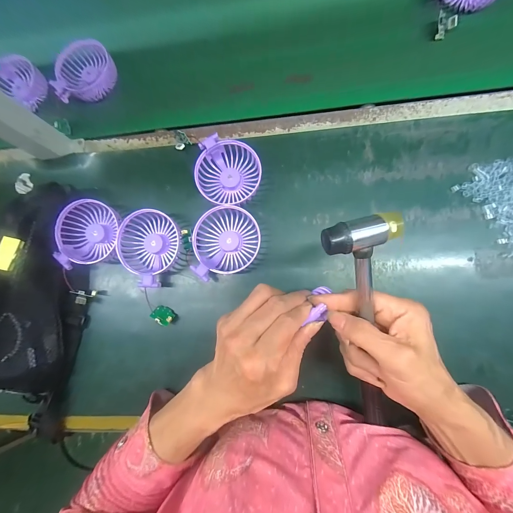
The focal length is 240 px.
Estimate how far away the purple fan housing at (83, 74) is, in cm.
38.9
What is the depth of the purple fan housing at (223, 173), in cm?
33.8
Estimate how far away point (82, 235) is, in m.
0.339
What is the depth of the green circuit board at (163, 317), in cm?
33.8
